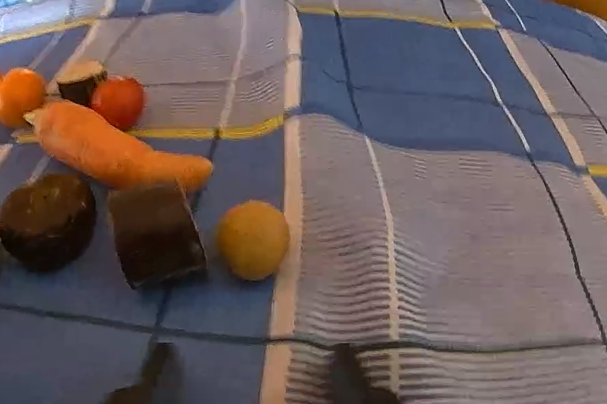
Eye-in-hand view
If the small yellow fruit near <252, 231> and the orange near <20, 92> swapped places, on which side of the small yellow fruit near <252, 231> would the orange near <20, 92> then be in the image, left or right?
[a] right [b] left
a
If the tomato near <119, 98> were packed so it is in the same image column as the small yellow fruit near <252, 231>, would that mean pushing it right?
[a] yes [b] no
a
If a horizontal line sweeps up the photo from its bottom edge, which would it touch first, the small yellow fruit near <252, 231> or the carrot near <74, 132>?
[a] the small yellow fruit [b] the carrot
a
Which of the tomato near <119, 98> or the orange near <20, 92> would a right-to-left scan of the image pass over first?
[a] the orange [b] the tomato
b
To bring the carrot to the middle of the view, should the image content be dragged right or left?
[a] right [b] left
a
